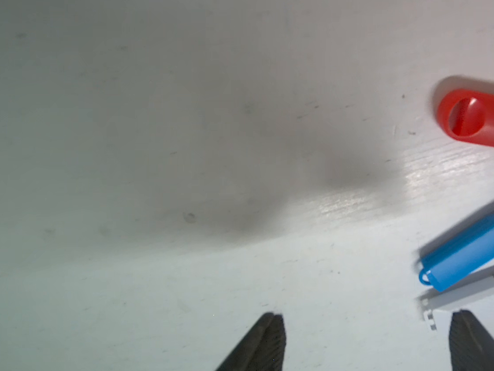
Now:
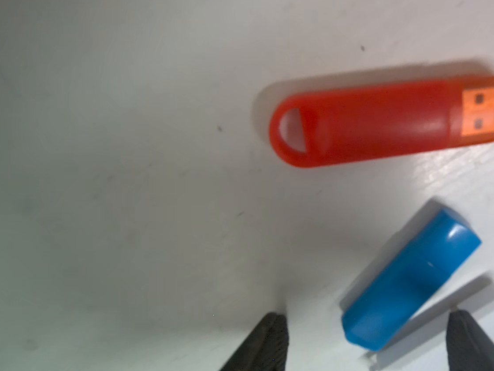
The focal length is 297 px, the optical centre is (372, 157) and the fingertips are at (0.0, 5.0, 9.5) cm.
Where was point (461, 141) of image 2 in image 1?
out of view
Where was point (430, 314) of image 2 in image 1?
[484, 273]
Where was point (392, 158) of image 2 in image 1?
out of view
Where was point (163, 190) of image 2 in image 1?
[347, 127]
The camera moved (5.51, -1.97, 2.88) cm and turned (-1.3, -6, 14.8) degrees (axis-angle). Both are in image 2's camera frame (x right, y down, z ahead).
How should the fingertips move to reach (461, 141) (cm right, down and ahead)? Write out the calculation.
Same point in image 1: out of view, so can't triangulate
Depth ≈ 7.7 cm
Right of the camera = (x - centre x) · depth / focal length = (461 - 372) · 7.7 / 297 = 2.3 cm
Down from the camera = (y - centre y) · depth / focal length = (141 - 157) · 7.7 / 297 = -0.4 cm
From the fingertips = (right, down, depth) - fingertips = (2.3, -0.4, 7.7) - (0.0, 5.0, 9.5) = (2.3, -5.4, -1.8) cm
Is that point where the fingertips would close? no
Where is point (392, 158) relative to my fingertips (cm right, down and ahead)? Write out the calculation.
Same point in image 1: out of view, so can't triangulate
Depth ≈ 8.5 cm
Right of the camera = (x - centre x) · depth / focal length = (392 - 372) · 8.5 / 297 = 0.6 cm
Down from the camera = (y - centre y) · depth / focal length = (158 - 157) · 8.5 / 297 = 0.0 cm
From the fingertips = (right, down, depth) - fingertips = (0.6, 0.0, 8.5) - (0.0, 5.0, 9.5) = (0.6, -5.0, -1.0) cm
Is that point where the fingertips would close? no
